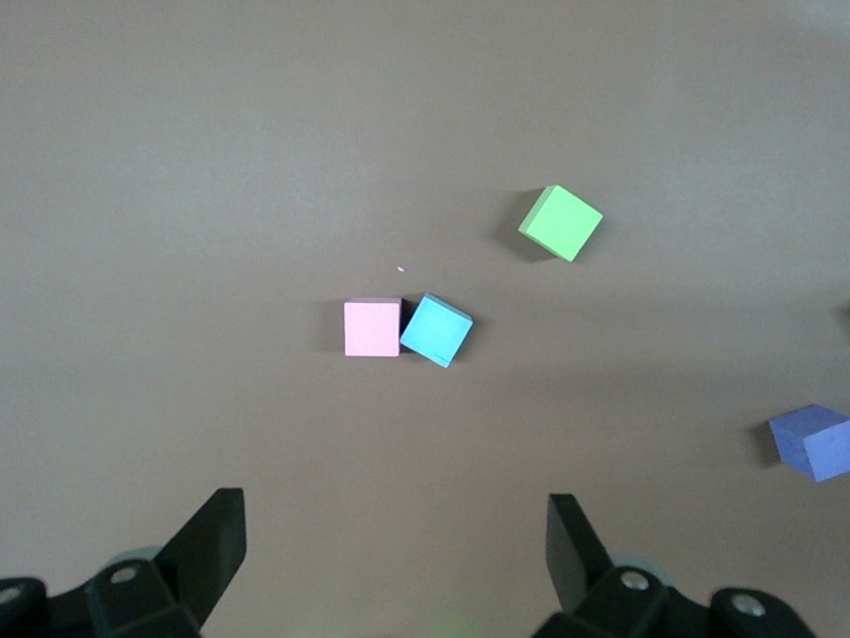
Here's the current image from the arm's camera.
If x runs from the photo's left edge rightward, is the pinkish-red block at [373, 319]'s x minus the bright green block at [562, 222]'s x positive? no
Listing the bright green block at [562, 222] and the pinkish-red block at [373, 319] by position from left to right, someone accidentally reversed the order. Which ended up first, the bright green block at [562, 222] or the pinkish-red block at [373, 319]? the bright green block
